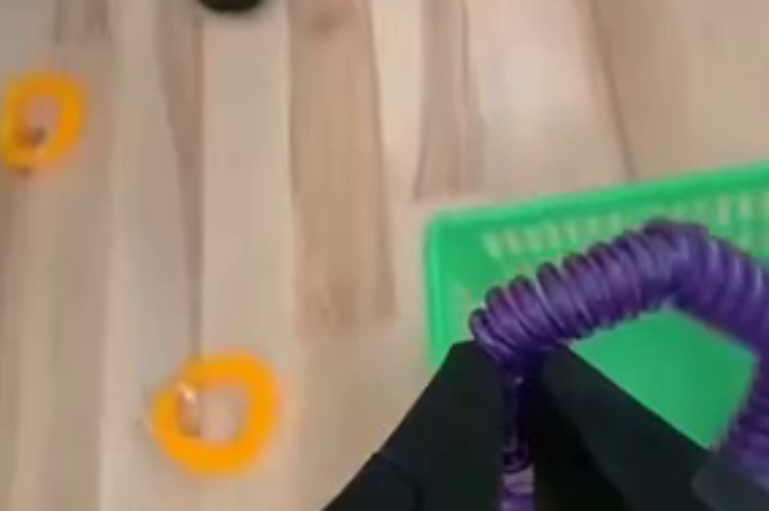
For a two-finger grasp, how wide is the orange spring keychain at column 236, row 369? Use a full sentence.
A gripper closing on the orange spring keychain at column 236, row 369 needs an opening of about 4.9 centimeters.
Of the purple spring keychain at column 670, row 263 and the orange spring keychain at column 236, row 369, which one is farther from the camera? Use a full sentence.
Between the orange spring keychain at column 236, row 369 and the purple spring keychain at column 670, row 263, the more distant from the lens is the orange spring keychain.
I'm wondering how far the orange spring keychain at column 236, row 369 is from the purple spring keychain at column 670, row 263. Use a full sentence.
The distance separating the purple spring keychain at column 670, row 263 and the orange spring keychain at column 236, row 369 is roughly 27.6 centimeters.
